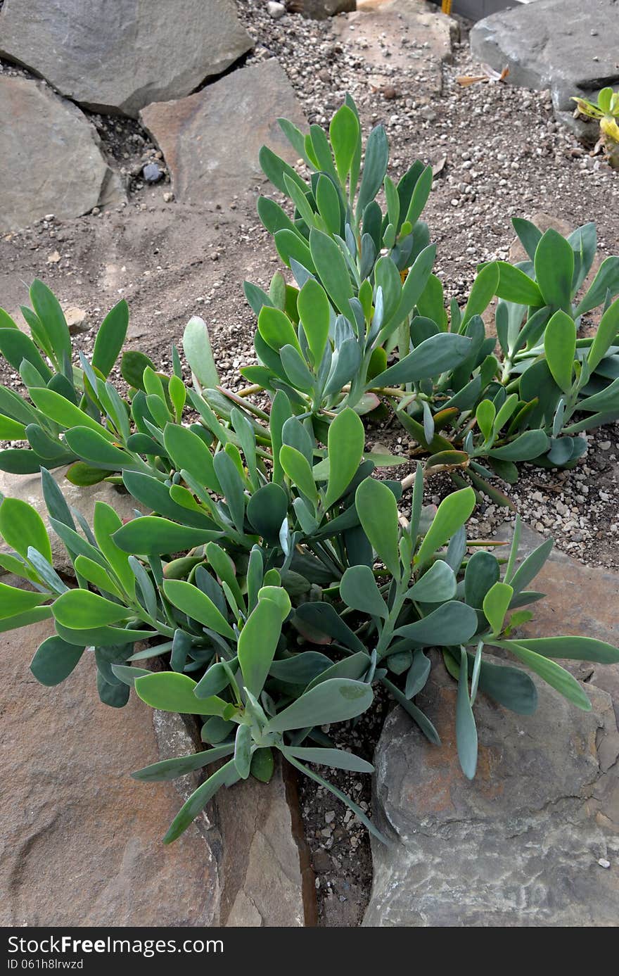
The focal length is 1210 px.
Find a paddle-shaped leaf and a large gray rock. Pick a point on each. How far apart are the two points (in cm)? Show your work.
Paddle-shaped leaf: pixel (466, 723), depth ~ 76.1 cm
Large gray rock: pixel (224, 131), depth ~ 147.5 cm
Gap across the image ~ 61.7 cm
Depth gap = 147.5 - 76.1 = 71.4 cm
Distance = sqrt(gap across the image**2 + depth gap**2) = sqrt(61.7**2 + 71.4**2) = 94.4 cm
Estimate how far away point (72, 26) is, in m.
1.512
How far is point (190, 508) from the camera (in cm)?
78.8
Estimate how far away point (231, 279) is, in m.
1.255
